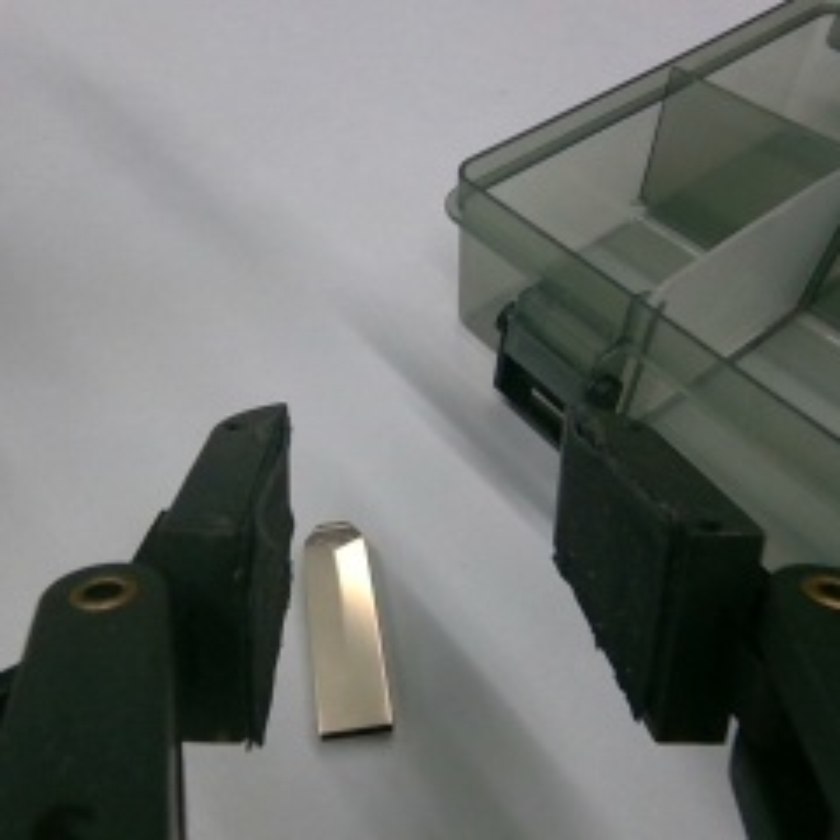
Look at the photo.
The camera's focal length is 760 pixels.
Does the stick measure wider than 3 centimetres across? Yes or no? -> no
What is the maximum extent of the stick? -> 3.7 centimetres
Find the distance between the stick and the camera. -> 13.2 centimetres
